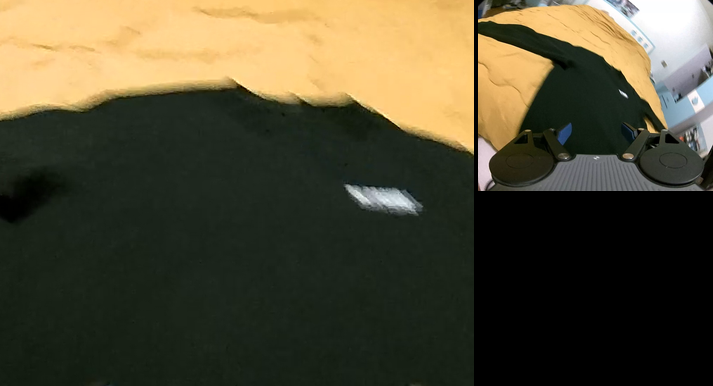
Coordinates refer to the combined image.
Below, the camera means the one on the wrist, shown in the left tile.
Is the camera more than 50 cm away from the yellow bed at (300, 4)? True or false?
true

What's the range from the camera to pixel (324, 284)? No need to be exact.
43 cm

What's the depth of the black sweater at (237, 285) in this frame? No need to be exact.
41 cm

